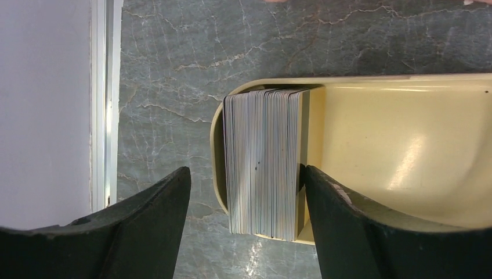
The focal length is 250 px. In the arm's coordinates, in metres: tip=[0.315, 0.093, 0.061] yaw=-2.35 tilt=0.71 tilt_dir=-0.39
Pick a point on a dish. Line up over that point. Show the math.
Dish: at (406, 146)
Going straight down, the gripper lands at: (246, 171)
Error right in the picture ~ 0.093 m
Error up in the picture ~ 0.011 m
Picture right, in the arm's axes = (cos(yaw), sin(yaw)) = (cos(-2.35), sin(-2.35)) = (-0.703, -0.711)
Picture up, in the arm's axes = (-sin(yaw), cos(yaw)) = (0.711, -0.703)
Move = error right * picture right + error up * picture up = 0.093 * (-0.703, -0.711) + 0.011 * (0.711, -0.703) = (-0.058, -0.074) m
Target = tip + move = (0.315, 0.093) + (-0.058, -0.074) = (0.257, 0.019) m
Length of the move = sqrt((-0.058)**2 + (-0.074)**2) = 0.094 m
Lined up to begin with (within 0.02 m)? 0.094 >= 0.02, so no
